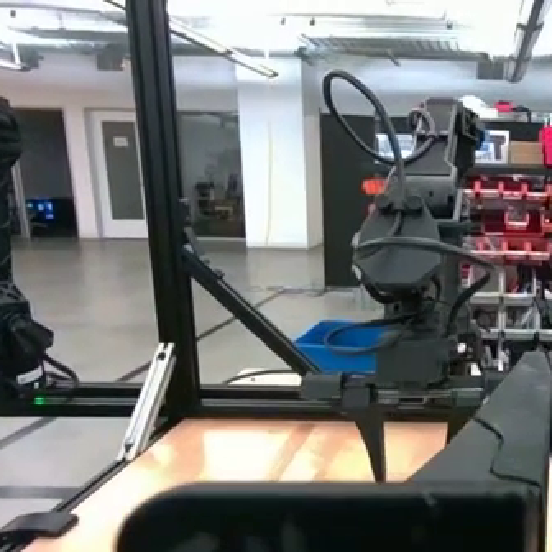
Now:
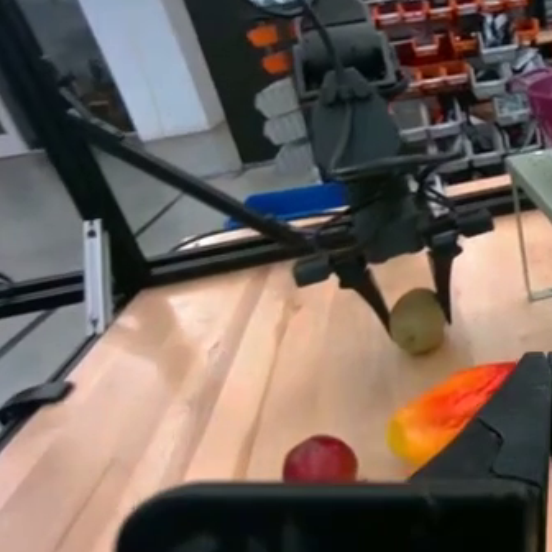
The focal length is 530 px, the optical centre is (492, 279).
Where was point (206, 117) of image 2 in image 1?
[307, 238]
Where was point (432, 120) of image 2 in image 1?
[508, 288]
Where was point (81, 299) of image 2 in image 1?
[128, 416]
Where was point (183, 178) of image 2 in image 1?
[255, 317]
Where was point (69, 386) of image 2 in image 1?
[74, 520]
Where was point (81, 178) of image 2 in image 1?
[173, 303]
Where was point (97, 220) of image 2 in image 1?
[171, 344]
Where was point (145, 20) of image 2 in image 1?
[284, 153]
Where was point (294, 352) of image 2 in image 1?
hidden
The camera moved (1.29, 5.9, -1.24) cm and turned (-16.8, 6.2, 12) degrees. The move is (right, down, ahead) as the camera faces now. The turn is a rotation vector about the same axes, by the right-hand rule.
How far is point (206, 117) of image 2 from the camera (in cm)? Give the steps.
Match in image 1: (307, 238)
Lens distortion: small
Corrected for the turn = (307, 238) rotated by (16.8, -6.2, -12) degrees = (204, 120)
Parallax in y = 120 - 117 = 3 px, too small to triangulate
Estimated depth ≈ 499.9 cm
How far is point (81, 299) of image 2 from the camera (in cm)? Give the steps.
Match in image 1: (128, 416)
Lens distortion: too large to triangulate
Estimated depth ≈ 72.4 cm
